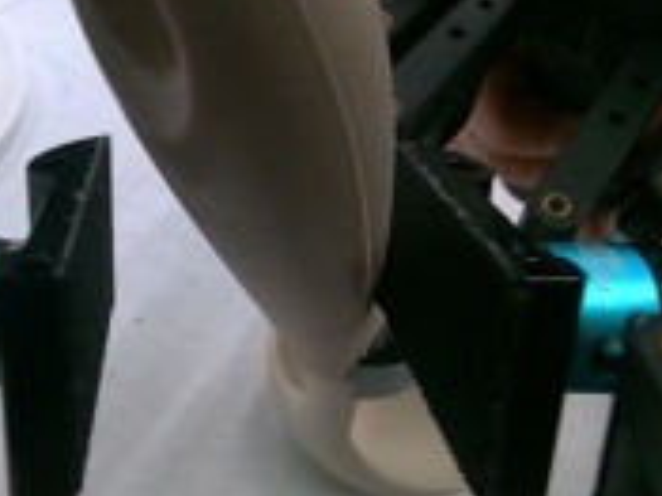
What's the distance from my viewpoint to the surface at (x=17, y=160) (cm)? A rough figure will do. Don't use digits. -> thirty-four centimetres
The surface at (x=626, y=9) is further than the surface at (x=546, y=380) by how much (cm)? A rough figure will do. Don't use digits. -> ten centimetres
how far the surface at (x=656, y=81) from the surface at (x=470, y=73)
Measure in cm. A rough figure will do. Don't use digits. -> three centimetres
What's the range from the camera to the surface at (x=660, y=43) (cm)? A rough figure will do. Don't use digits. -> seventeen centimetres
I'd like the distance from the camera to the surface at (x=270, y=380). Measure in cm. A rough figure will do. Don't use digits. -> thirty-one centimetres
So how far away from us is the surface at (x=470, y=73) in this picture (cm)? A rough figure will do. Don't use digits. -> eighteen centimetres
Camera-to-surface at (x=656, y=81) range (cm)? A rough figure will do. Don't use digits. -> seventeen centimetres
